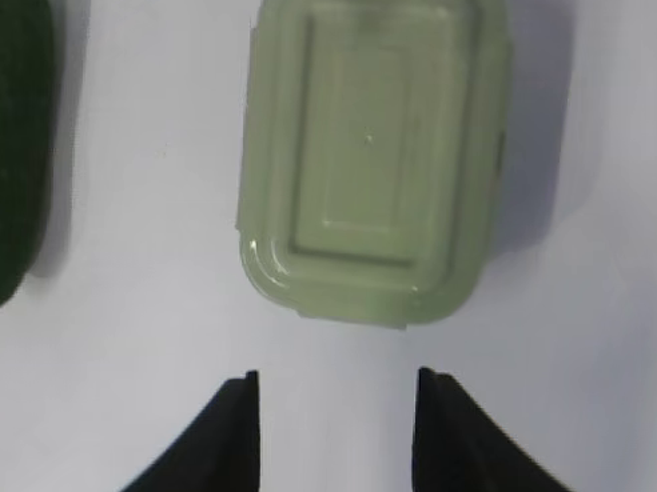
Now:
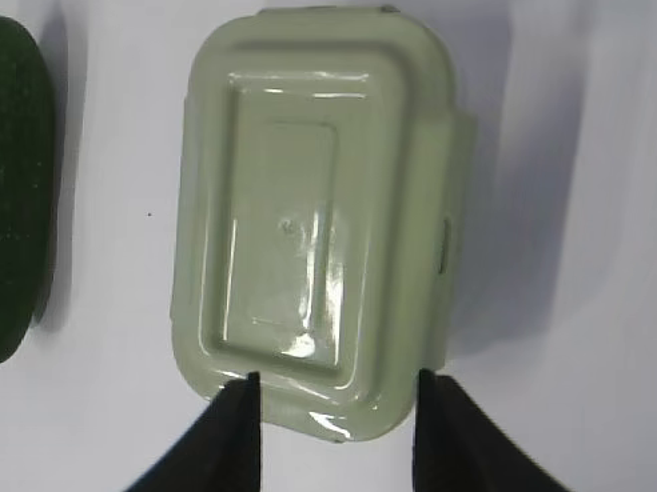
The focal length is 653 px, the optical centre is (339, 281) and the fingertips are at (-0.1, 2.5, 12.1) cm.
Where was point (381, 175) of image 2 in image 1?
[452, 93]
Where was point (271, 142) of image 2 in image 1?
[348, 66]
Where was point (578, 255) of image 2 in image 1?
[574, 167]
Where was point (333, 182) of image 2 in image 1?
[407, 100]
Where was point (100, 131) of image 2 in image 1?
[106, 68]
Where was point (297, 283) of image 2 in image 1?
[373, 190]
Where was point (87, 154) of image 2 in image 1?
[90, 90]
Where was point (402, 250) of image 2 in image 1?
[469, 157]
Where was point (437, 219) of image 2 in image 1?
[495, 132]
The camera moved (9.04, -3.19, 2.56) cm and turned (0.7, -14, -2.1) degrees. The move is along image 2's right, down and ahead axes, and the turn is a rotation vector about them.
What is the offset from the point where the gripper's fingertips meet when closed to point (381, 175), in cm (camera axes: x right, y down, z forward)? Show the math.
Match in image 1: (452, 93)
Lens distortion: small
Without the rotation = (452, 93) rotated by (-0.7, 14, 2.1) degrees = (634, 95)
Disparity in x = 634 - 381 = 253 px
Pixels from centre = 634 - 339 = 295 px
Depth = (focal length * move right - pixels from centre * move ahead) / disparity = (653 * 9.04 - 295 * 2.56) / 253 = (5903.12 - 755.2) / 253 = 5147.92 / 253 = 20.3 cm
Right of the camera = (x - centre x) * depth / focal length = (381 - 339) * 20.3 / 653 = 1.3 cm
Down from the camera = (y - centre y) * depth / focal length = (175 - 281) * 20.3 / 653 = -3.3 cm
From the fingertips = (right, down, depth) - fingertips = (1.3, -3.3, 20.3) - (-0.1, 2.5, 12.1) = (1.4, -5.8, 8.2) cm
If I closed now, would that point be between the fingertips? no
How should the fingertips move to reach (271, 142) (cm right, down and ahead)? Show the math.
Match in image 1: (348, 66)
Lens distortion: small
Without the rotation = (348, 66) rotated by (-0.7, 14, 2.1) degrees = (519, 71)
Disparity in x = 519 - 271 = 248 px
Pixels from centre = 519 - 339 = 180 px
Depth = (focal length * move right - pixels from centre * move ahead) / disparity = (653 * 9.04 - 180 * 2.56) / 248 = (5903.12 - 460.8) / 248 = 5442.32 / 248 = 21.9 cm
Right of the camera = (x - centre x) * depth / focal length = (271 - 339) * 21.9 / 653 = -2.3 cm
Down from the camera = (y - centre y) * depth / focal length = (142 - 281) * 21.9 / 653 = -4.7 cm
From the fingertips = (right, down, depth) - fingertips = (-2.3, -4.7, 21.9) - (-0.1, 2.5, 12.1) = (-2.2, -7.2, 9.8) cm
If I closed now, would that point be between the fingertips? no
